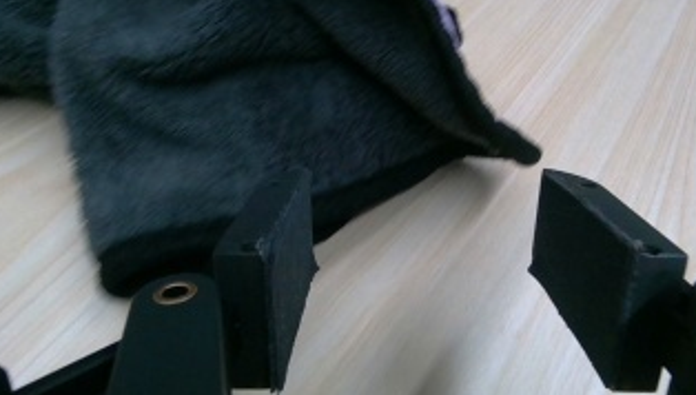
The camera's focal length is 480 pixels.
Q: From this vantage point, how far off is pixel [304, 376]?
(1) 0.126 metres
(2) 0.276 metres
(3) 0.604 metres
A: 1
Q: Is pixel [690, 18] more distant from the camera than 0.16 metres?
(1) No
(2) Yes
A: 2
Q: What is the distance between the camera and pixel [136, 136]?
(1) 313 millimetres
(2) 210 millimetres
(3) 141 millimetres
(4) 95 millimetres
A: 3
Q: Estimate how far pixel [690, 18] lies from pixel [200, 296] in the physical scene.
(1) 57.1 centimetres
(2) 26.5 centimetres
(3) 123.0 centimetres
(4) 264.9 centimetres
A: 2
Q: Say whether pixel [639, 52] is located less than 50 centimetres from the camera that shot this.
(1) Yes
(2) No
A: 1
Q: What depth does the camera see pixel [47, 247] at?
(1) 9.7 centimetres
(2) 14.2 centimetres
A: 2
